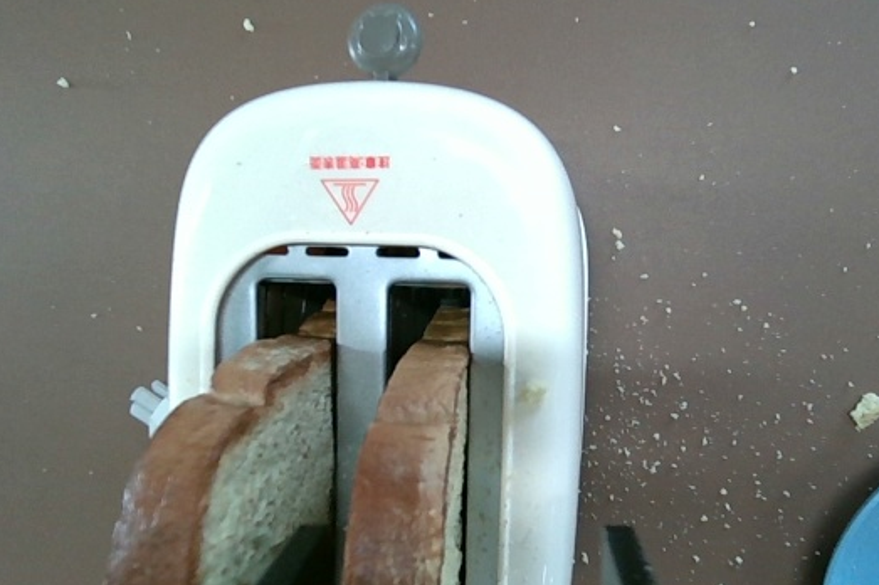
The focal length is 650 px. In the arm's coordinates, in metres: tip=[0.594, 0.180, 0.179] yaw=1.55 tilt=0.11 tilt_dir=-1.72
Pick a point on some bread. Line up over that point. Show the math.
Bread: at (234, 474)
Where the gripper would land: (465, 552)
Error right in the picture ≈ -0.048 m
Error up in the picture ≈ 0.027 m
Picture right, in the arm's axes = (cos(yaw), sin(yaw)) = (cos(1.55), sin(1.55)) = (0.021, 1.000)
Picture up, in the arm's axes = (-sin(yaw), cos(yaw)) = (-1.000, 0.021)
Move = error right × picture right + error up × picture up = -0.048 × (0.021, 1.000) + 0.027 × (-1.000, 0.021) = (-0.028, -0.047) m
Goal = tip + move = (0.594, 0.180) + (-0.028, -0.047) = (0.566, 0.133) m
Length of the move = √((-0.028)² + (-0.047)²) = 0.055 m
Already lined up (within 0.02 m)? 0.055 ≥ 0.02, so no
